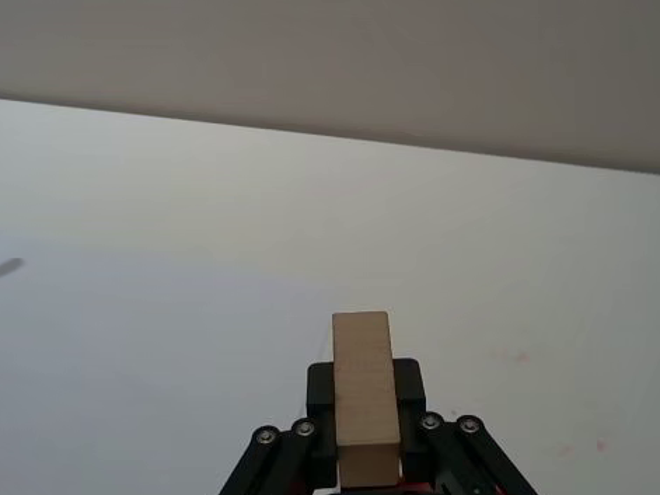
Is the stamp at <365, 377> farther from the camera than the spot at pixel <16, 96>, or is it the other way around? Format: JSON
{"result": "spot at pixel <16, 96>"}
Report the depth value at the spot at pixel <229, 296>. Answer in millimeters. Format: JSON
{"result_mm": 304}
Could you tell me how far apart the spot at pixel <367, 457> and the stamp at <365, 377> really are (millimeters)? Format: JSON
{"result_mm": 22}
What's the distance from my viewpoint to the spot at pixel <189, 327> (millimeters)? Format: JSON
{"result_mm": 286}
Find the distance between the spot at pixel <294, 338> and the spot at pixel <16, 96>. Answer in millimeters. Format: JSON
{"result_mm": 368}
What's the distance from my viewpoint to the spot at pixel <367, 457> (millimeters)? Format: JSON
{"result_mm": 147}
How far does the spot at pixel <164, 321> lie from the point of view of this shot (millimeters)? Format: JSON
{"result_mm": 290}
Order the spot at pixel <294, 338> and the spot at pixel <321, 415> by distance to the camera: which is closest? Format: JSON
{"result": "spot at pixel <321, 415>"}
